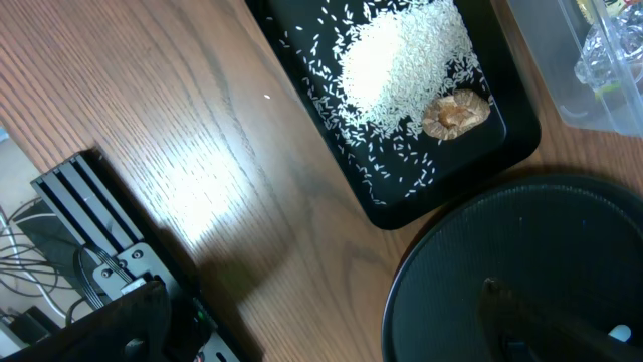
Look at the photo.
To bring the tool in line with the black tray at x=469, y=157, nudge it right.
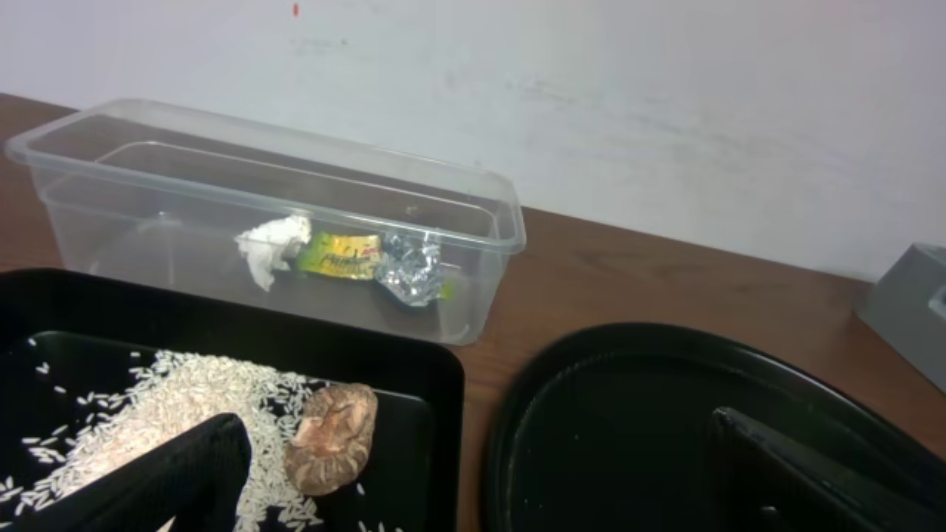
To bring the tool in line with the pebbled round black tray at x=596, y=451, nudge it right.
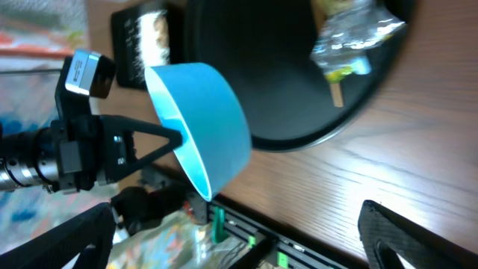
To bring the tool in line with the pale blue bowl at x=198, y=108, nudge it left.
